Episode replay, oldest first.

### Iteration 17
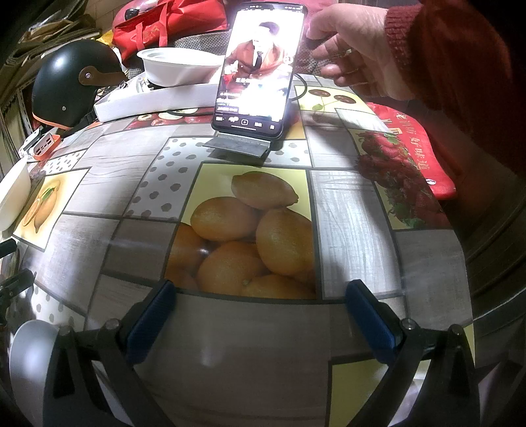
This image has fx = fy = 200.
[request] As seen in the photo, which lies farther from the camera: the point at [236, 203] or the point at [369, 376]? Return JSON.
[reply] {"answer": "point at [236, 203]"}
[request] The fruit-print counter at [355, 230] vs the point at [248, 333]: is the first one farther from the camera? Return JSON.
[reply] {"answer": true}
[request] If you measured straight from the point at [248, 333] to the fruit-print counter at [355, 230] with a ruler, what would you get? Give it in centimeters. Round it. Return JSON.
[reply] {"answer_cm": 10}

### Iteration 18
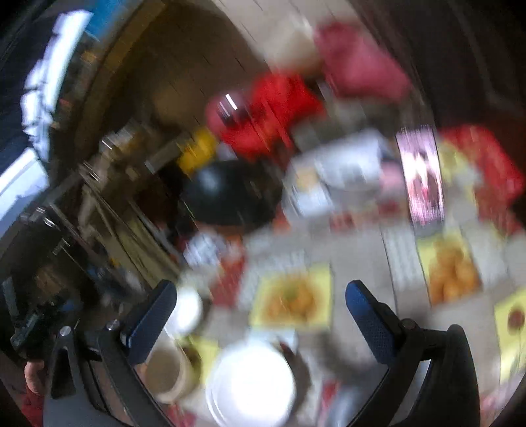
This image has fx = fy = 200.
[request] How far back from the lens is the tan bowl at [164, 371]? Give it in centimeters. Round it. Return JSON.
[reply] {"answer_cm": 34}
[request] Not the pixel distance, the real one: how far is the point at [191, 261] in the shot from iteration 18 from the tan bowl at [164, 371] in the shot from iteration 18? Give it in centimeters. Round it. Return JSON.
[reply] {"answer_cm": 35}
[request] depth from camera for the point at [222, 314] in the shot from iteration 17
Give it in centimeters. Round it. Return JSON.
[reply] {"answer_cm": 10}

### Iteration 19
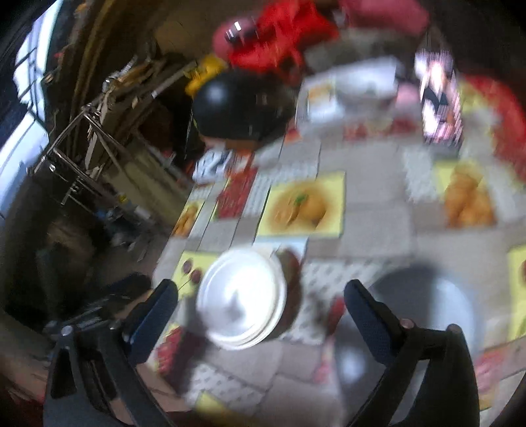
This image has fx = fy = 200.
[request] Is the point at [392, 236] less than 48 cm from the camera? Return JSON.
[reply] {"answer": true}
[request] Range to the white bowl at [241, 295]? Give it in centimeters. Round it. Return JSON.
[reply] {"answer_cm": 30}
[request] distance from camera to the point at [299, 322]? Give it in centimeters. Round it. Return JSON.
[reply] {"answer_cm": 24}
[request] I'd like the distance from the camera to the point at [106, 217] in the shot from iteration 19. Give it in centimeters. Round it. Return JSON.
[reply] {"answer_cm": 249}
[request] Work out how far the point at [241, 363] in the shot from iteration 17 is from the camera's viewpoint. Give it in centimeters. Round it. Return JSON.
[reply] {"answer_cm": 9}
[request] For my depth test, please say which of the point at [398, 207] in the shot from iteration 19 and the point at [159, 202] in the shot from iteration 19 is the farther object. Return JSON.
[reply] {"answer": "point at [159, 202] in the shot from iteration 19"}
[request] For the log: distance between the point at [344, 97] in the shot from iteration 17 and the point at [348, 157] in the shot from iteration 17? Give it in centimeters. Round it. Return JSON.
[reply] {"answer_cm": 20}
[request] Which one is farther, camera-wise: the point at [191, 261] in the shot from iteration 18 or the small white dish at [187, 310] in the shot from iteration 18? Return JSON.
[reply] {"answer": "point at [191, 261] in the shot from iteration 18"}
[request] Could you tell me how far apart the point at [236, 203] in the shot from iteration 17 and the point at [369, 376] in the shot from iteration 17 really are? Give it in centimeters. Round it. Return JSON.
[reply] {"answer_cm": 15}
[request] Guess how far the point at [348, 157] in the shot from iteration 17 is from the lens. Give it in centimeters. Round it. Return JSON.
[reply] {"answer_cm": 19}
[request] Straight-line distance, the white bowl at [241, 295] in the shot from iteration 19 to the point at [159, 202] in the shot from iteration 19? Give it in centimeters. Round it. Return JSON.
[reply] {"answer_cm": 151}
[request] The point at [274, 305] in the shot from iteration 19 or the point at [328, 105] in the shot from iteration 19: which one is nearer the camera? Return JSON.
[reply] {"answer": "point at [274, 305] in the shot from iteration 19"}
